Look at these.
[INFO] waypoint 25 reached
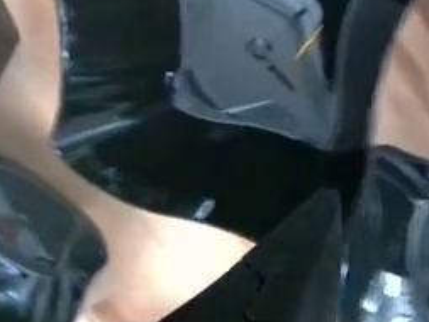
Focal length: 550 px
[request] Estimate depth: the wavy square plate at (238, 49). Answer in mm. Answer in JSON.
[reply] {"result_mm": 149}
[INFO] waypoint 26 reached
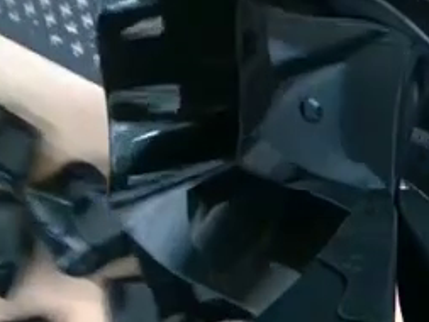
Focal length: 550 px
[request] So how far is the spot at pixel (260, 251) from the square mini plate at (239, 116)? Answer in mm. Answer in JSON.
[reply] {"result_mm": 35}
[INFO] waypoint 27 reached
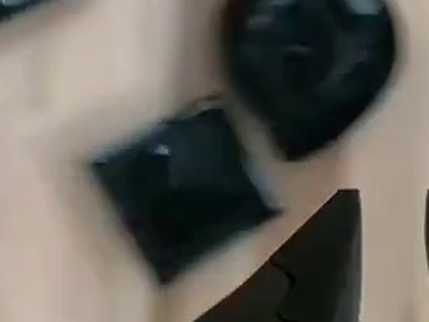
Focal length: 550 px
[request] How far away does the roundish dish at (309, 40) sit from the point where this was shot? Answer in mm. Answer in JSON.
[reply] {"result_mm": 239}
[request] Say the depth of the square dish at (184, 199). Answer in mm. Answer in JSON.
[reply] {"result_mm": 248}
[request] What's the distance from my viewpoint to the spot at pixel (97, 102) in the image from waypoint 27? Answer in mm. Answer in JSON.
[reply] {"result_mm": 252}
